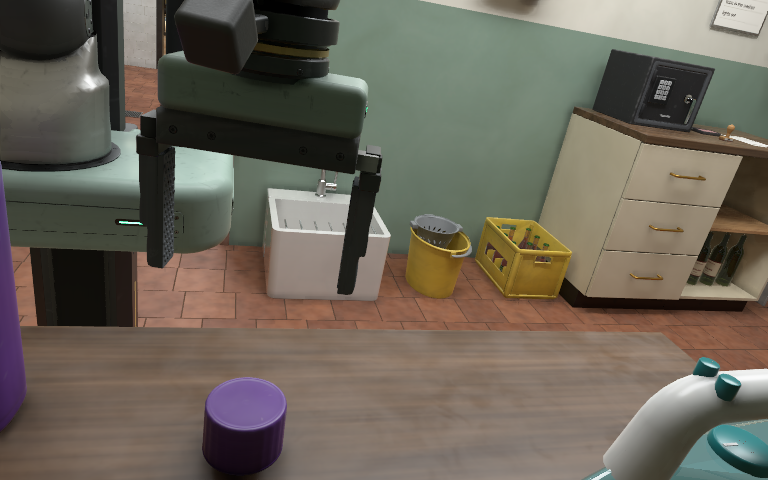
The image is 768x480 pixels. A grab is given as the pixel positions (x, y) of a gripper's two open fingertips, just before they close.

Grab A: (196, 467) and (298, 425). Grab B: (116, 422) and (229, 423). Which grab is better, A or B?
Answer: A

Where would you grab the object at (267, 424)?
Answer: [[187, 435], [297, 436]]

